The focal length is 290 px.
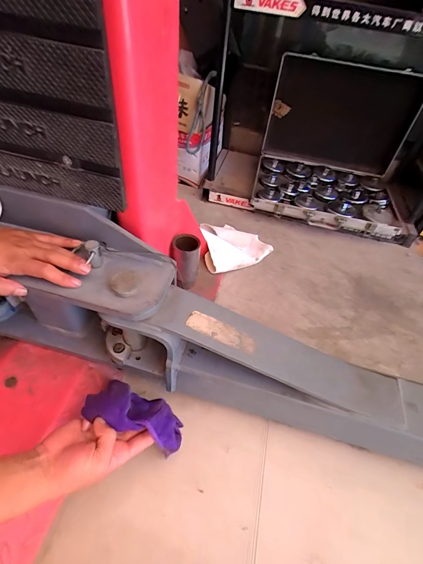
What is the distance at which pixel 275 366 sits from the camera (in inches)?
17.31

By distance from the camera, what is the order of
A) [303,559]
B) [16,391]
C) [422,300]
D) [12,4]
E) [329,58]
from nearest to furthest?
[12,4] < [303,559] < [16,391] < [422,300] < [329,58]

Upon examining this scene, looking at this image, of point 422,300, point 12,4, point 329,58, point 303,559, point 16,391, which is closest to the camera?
point 12,4

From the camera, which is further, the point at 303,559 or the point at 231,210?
the point at 231,210

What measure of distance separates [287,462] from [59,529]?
0.348 m

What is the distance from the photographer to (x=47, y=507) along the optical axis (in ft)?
1.352

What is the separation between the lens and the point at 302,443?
1.652 ft

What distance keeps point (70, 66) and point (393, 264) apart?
2.921 ft

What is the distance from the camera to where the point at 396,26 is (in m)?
0.700

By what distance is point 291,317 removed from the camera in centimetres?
70.8

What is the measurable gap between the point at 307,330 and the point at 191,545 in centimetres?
45.1

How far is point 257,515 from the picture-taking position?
17.33 inches

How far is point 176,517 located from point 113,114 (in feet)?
1.806

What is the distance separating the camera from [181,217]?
2.147 ft

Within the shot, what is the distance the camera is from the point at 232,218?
3.203ft

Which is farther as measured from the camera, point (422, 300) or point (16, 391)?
point (422, 300)

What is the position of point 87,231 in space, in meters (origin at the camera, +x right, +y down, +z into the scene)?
(-0.191, -0.079, 0.455)

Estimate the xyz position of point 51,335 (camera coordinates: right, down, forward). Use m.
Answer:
(-0.294, 0.098, 0.543)

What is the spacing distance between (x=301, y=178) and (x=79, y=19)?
34.82 inches

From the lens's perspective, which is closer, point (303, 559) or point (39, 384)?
point (303, 559)

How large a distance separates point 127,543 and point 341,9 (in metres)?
1.145

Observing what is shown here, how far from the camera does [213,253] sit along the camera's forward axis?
0.758m

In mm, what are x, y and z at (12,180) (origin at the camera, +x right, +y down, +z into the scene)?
(-282, -144, 419)
